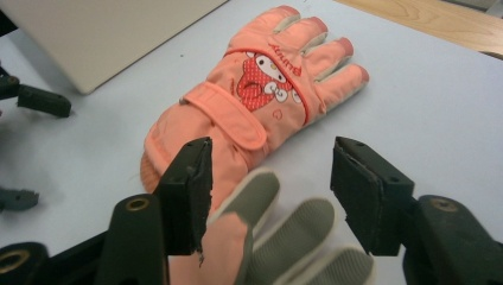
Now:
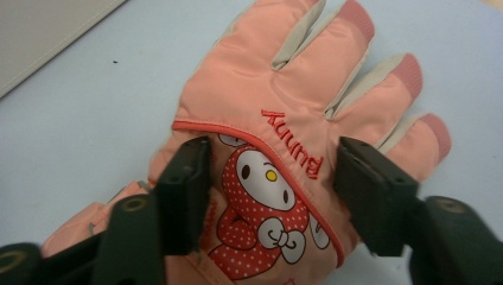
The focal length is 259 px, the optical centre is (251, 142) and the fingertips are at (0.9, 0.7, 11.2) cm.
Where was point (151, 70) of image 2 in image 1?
[203, 59]
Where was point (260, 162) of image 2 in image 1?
[268, 61]
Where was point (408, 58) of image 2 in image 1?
[344, 39]
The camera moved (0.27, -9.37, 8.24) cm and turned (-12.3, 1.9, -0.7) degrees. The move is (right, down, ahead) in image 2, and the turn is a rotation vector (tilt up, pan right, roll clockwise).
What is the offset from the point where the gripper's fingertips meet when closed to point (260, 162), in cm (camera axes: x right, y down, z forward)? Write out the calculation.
Match in image 1: (268, 61)
Lens distortion: small
Without the rotation = (268, 61) rotated by (12.3, -1.9, 0.7) degrees = (262, -5)
Shift in y = -5 - 162 = -167 px
Pixels from centre = -5 - 142 = -147 px
Depth = (focal length × move down - pixels from centre × move ahead) / shift = (259 × (-9.37) - (-147) × 8.24) / (-167) = (-2426.83 - (-1211.28)) / (-167) = -1215.55 / (-167) = 7.3 cm
Right of the camera = (x - centre x) × depth / focal length = (260 - 251) × 7.3 / 259 = 0.3 cm
Down from the camera = (y - centre y) × depth / focal length = (162 - 142) × 7.3 / 259 = 0.6 cm
From the fingertips = (right, down, depth) - fingertips = (0.3, 0.6, 7.3) - (0.9, 0.7, 11.2) = (-0.6, -0.1, -3.9) cm
Between the fingers? maybe
